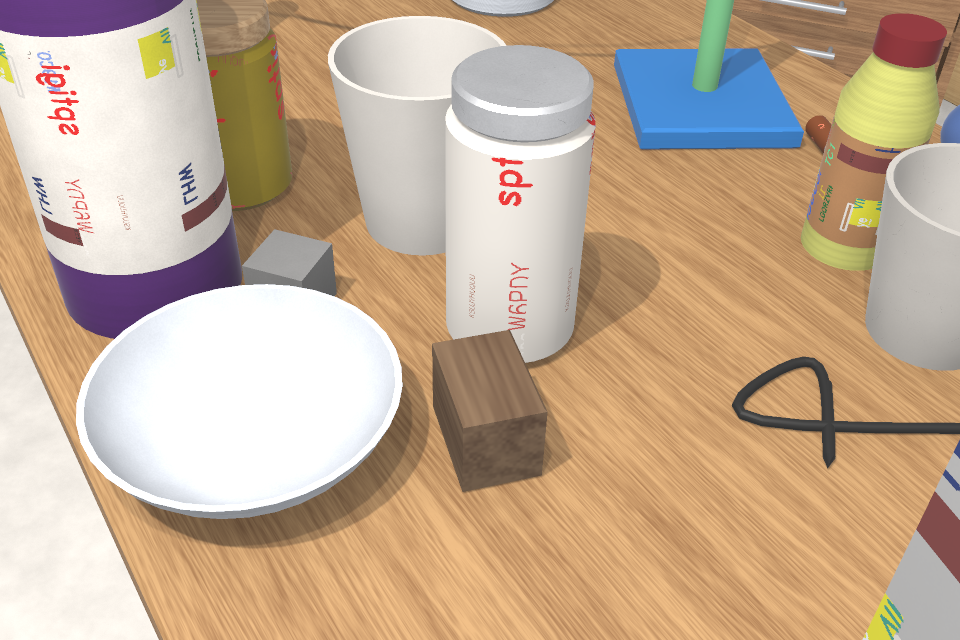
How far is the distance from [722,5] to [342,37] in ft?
0.798

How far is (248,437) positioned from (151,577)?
73mm

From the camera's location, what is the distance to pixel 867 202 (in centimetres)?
51.2

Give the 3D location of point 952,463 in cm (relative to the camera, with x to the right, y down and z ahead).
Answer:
(11.6, 3.5, 25.0)

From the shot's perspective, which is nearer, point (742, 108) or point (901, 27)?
point (901, 27)

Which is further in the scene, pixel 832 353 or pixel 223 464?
pixel 832 353

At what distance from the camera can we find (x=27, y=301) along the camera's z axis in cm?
50.8

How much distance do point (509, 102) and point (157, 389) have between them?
0.198 m

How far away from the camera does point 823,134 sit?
622mm

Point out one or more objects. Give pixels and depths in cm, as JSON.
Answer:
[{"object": "cup", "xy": [400, 125], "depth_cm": 47.9}, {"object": "bowl", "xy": [239, 400], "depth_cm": 45.4}]

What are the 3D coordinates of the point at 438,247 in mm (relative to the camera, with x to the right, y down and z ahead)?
(-22, -38, 540)

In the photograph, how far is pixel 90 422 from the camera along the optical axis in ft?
1.336

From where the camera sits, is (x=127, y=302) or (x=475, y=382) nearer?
(x=475, y=382)

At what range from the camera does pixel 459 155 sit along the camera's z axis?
0.414 m

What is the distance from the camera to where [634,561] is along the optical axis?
39.8 centimetres

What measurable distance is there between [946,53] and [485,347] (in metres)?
1.608

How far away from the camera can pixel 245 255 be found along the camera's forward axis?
54.0 centimetres

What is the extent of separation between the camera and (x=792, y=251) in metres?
0.552
